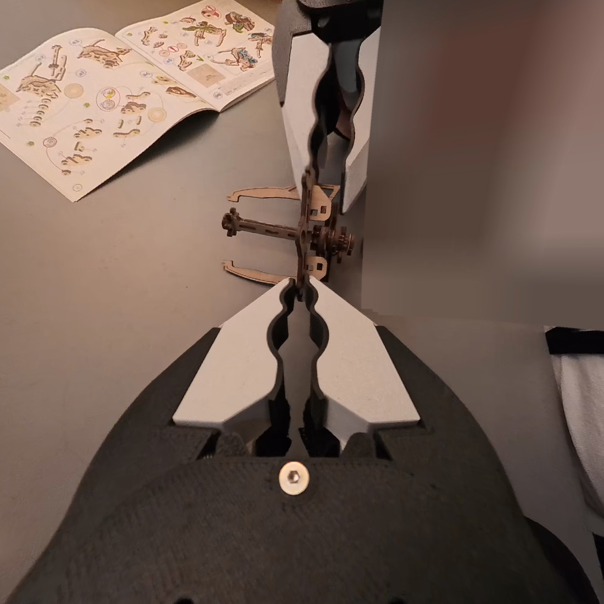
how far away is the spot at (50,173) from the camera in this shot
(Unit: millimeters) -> Around 192 millimeters
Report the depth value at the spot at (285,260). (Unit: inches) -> Around 7.8 inches
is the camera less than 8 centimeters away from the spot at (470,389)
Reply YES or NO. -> NO
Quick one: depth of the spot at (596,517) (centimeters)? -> Around 16.9 centimeters
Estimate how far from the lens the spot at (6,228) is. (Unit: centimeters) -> Around 17.4 centimeters
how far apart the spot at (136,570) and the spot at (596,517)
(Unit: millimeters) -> Around 277 millimeters
